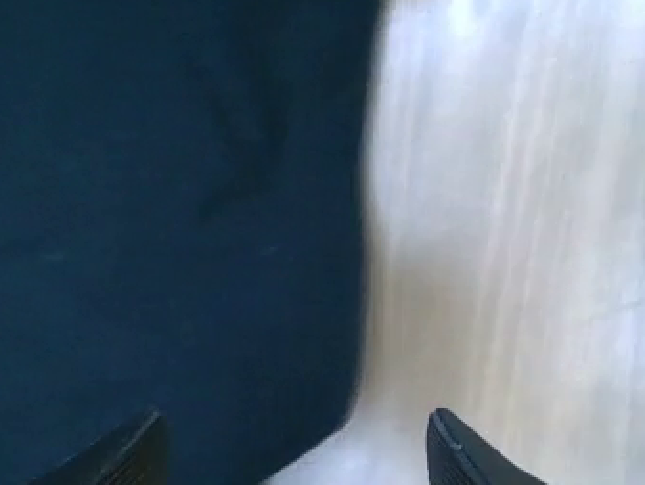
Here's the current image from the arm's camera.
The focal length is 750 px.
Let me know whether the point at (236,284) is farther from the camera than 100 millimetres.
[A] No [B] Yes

[B] Yes

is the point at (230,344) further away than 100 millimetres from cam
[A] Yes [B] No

[A] Yes

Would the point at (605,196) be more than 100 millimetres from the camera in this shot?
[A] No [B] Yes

[B] Yes

